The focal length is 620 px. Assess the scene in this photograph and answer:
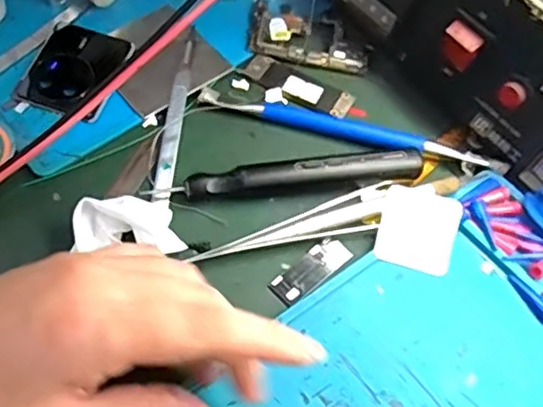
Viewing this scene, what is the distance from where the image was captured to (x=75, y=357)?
20.0 cm

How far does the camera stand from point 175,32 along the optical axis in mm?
292

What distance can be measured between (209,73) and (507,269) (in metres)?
0.191

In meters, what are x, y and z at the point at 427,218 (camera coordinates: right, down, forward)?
(0.077, 0.009, 0.333)

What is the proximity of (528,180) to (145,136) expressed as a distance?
0.669 feet

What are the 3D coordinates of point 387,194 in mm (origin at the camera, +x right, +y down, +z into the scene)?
(57, -4, 334)

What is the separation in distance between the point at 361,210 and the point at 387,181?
21 mm

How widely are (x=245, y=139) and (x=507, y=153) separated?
136 millimetres

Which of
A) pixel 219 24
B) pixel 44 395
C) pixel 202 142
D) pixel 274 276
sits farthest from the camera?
pixel 219 24

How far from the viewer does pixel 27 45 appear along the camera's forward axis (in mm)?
358

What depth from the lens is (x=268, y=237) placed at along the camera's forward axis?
0.314m

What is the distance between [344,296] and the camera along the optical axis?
12.15 inches

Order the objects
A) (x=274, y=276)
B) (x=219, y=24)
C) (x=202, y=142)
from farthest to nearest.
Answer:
(x=219, y=24)
(x=202, y=142)
(x=274, y=276)

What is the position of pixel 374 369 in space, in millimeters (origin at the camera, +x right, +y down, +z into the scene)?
(46, 77, 292)

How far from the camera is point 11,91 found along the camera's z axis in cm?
34.2

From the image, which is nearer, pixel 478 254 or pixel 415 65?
pixel 478 254

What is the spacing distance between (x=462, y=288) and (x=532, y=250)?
1.61 inches

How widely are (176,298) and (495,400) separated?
161 millimetres

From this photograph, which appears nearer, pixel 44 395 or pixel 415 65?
pixel 44 395

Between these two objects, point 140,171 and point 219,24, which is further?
point 219,24

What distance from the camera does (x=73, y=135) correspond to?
328mm

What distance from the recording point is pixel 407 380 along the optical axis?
292 millimetres

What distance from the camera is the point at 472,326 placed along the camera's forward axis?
31.2 cm
